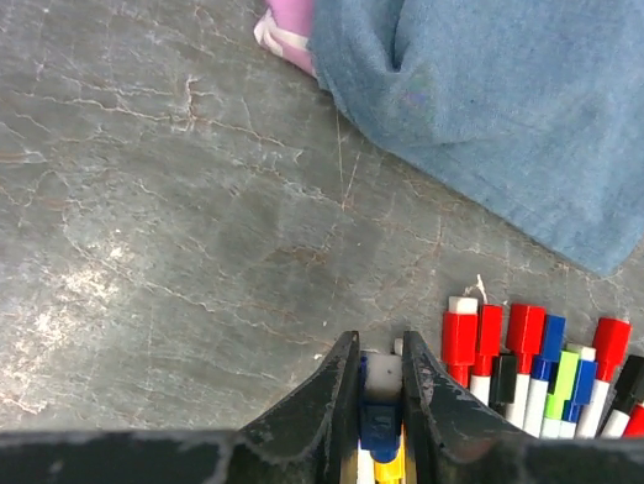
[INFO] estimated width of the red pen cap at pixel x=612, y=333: 16 millimeters
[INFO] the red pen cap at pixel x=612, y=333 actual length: 33 millimeters
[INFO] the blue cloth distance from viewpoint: 189 millimeters
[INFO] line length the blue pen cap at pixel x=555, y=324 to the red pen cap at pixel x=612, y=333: 41 millimeters
